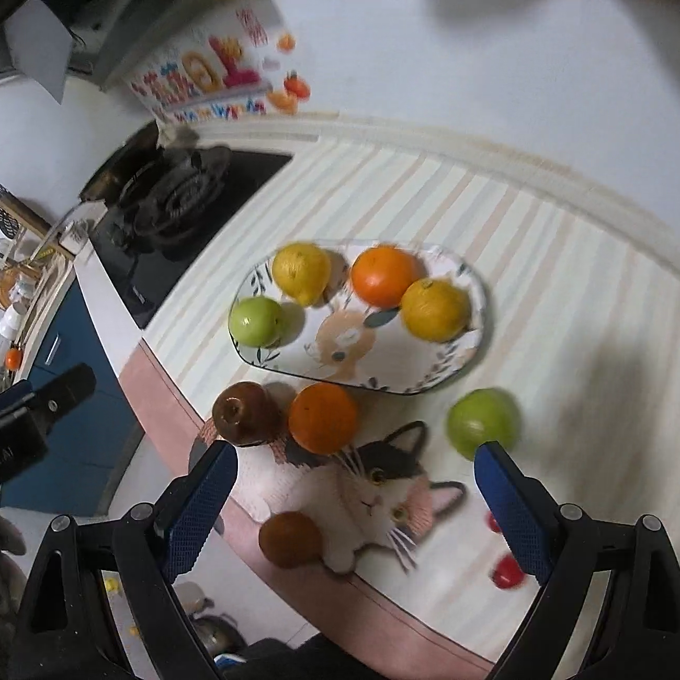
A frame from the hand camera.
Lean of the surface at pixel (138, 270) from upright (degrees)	90
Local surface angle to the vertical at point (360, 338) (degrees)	88
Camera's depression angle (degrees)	60
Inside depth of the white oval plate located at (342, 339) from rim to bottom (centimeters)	2.1
